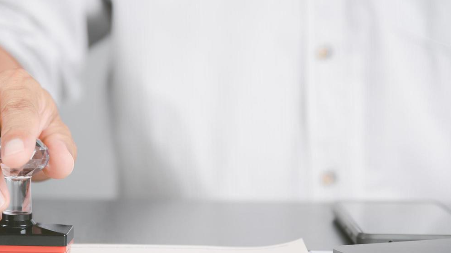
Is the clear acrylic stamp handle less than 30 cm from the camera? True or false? False
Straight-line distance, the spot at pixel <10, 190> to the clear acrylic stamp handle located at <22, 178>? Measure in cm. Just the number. 1.3
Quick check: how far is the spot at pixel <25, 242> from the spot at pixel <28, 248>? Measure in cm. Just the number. 0.4
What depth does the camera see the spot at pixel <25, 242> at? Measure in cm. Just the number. 46.4
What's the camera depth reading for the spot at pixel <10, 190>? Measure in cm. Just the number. 49.3
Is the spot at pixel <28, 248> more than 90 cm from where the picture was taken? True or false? False
